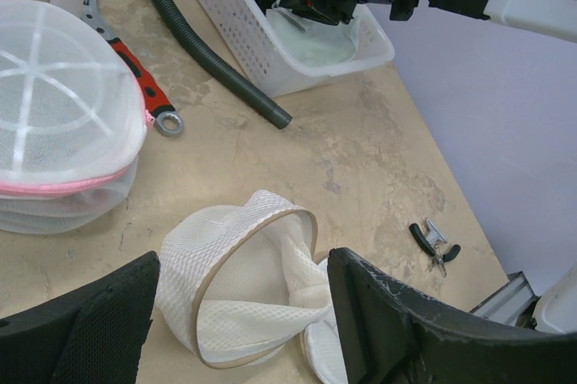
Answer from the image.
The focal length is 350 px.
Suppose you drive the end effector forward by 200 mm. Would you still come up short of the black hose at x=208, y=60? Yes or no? Yes
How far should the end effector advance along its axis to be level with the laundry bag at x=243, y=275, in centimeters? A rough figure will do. 11 cm
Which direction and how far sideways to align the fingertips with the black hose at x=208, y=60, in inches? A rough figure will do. 3 in to the left
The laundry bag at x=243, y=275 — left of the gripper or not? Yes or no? Yes
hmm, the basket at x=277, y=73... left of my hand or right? Right
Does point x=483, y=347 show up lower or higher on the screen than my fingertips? Lower
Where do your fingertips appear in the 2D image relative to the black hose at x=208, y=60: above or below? Below
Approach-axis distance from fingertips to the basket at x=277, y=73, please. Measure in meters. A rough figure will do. 0.33 m
